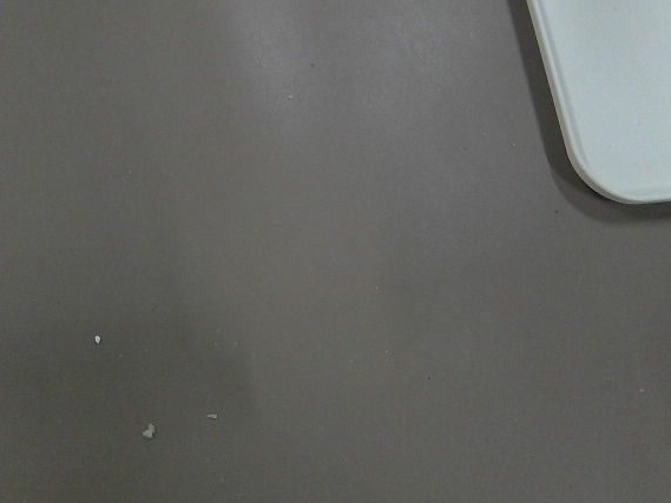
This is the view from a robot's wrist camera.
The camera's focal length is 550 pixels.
- depth at the surface at (500, 103): 31.7 centimeters
- camera range to the surface at (553, 242): 29.8 centimeters
- the surface at (447, 458) distance from lens: 26.0 centimeters
- camera range to the surface at (636, 404): 28.0 centimeters
- the surface at (86, 75) camera range: 28.6 centimeters
- the surface at (442, 289) to the surface at (86, 75) straight line: 21.7 centimeters
- the surface at (442, 289) distance to camera: 28.2 centimeters
- camera depth of the surface at (331, 472): 25.1 centimeters
